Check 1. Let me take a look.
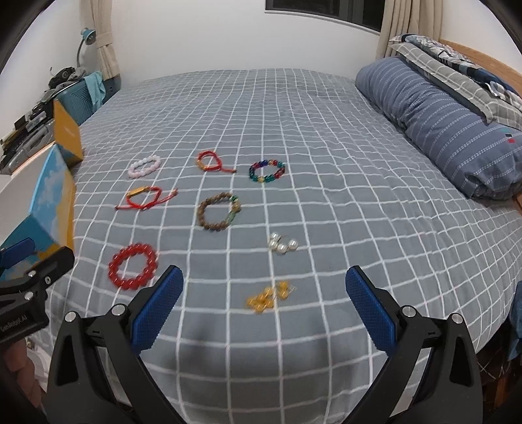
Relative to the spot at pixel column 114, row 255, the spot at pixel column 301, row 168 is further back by 5 inches.
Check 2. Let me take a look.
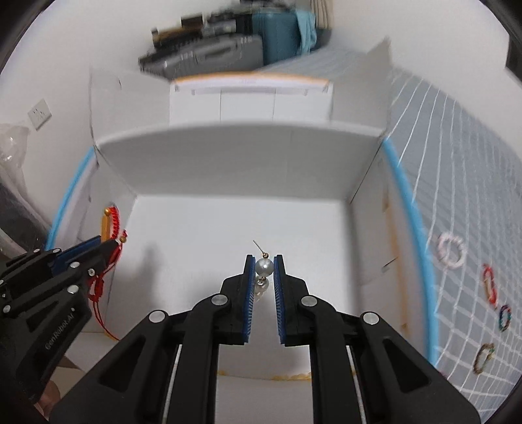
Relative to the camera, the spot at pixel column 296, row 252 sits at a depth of 9 inches.
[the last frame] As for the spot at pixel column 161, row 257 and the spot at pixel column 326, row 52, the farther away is the spot at pixel column 326, row 52.
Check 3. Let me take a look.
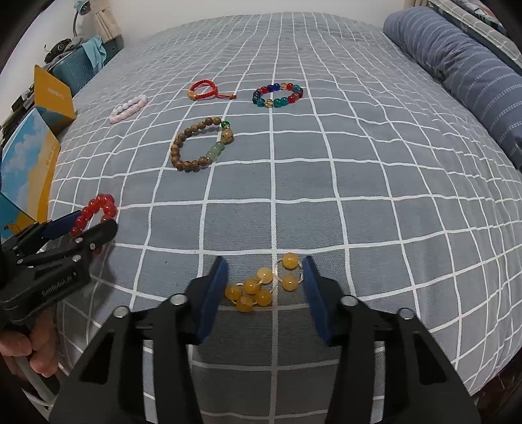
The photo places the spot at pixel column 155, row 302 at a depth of 4 inches.
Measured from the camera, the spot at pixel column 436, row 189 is 6 inches away.
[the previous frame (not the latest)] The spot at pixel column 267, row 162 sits 8 inches from the camera.
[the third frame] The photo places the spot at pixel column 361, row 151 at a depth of 6 inches.
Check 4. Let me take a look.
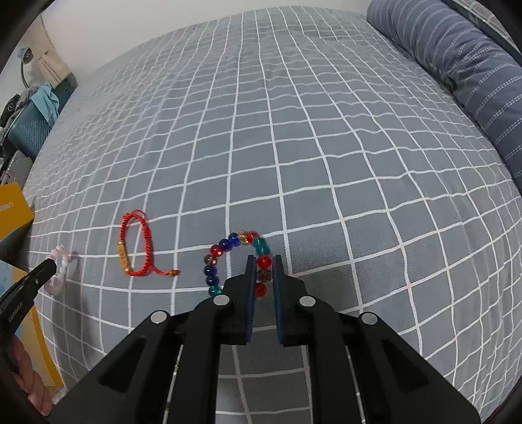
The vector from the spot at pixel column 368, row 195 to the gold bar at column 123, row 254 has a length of 10 inches.
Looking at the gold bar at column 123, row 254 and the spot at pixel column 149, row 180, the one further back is the spot at pixel column 149, row 180.
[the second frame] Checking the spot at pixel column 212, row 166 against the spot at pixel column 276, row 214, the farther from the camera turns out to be the spot at pixel column 276, row 214.
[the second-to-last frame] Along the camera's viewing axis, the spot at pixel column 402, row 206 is 5 inches out.
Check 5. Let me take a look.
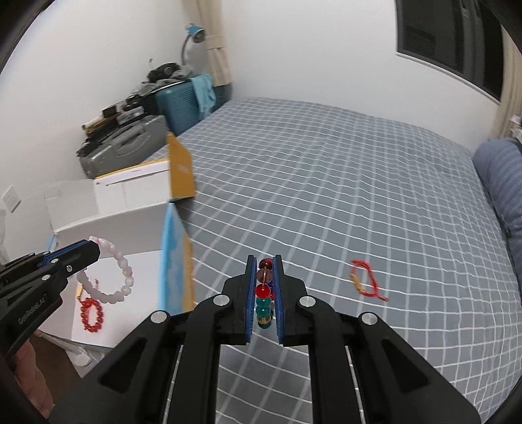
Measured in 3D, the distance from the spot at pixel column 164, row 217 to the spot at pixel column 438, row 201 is 30 inches.
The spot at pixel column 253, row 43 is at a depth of 33 inches.
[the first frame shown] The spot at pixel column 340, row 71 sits 36 inches from the camera.
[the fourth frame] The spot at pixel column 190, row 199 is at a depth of 7 inches.
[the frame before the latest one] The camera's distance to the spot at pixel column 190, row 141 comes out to 9 inches.
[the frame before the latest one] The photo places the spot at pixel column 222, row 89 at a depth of 12 inches.
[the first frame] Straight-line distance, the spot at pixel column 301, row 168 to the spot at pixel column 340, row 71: 40 inches.
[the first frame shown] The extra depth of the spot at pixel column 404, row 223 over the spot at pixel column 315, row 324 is 4 inches.
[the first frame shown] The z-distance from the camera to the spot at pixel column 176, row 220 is 10 inches.
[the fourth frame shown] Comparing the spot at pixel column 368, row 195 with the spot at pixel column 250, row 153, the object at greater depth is the spot at pixel column 250, row 153.
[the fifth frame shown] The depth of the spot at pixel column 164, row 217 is 13 inches.
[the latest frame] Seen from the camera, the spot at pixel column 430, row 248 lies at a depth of 14 inches.
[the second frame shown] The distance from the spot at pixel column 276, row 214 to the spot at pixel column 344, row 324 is 8 inches.
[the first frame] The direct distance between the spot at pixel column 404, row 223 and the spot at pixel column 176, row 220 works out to 14 inches.
